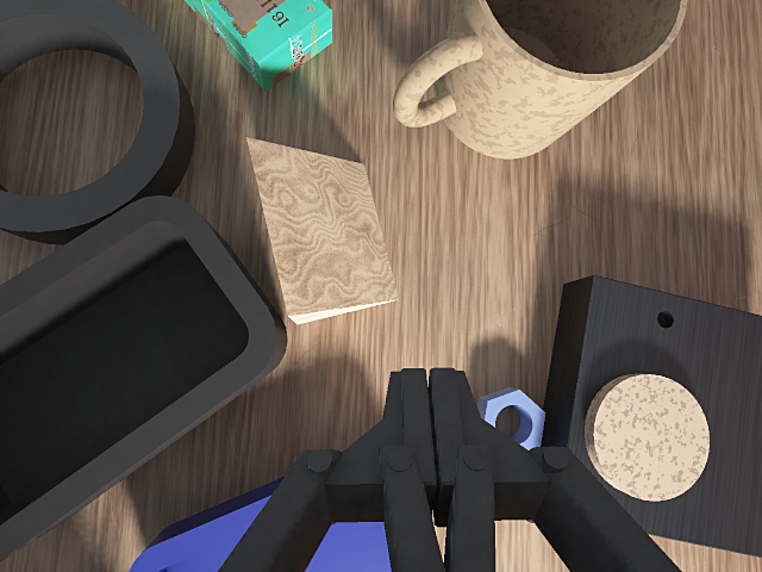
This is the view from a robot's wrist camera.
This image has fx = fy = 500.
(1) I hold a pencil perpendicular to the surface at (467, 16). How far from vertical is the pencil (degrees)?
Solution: 88 degrees.
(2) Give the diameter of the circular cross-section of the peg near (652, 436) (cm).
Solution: 4.8 centimetres.
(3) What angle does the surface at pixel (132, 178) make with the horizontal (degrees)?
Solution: 0 degrees.
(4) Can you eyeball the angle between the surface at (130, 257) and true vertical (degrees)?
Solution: 0 degrees.
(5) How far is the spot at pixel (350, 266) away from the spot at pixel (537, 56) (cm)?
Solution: 14.4 centimetres.
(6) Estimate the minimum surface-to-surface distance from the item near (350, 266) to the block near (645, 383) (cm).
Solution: 7.4 centimetres.
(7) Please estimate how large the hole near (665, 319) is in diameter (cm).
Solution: 0.7 centimetres.
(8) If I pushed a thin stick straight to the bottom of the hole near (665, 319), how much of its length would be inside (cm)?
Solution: 0.5 centimetres.
